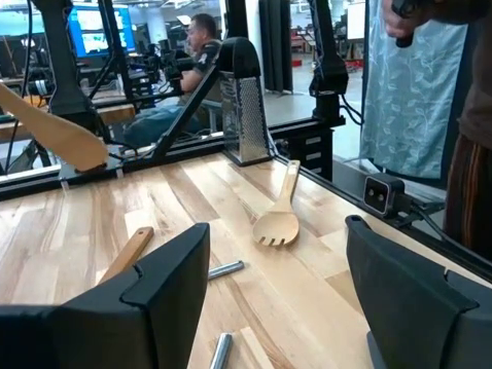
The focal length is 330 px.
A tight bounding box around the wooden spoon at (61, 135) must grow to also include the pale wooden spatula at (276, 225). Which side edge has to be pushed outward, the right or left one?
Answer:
right
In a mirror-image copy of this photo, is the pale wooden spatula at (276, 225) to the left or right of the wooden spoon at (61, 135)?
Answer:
left
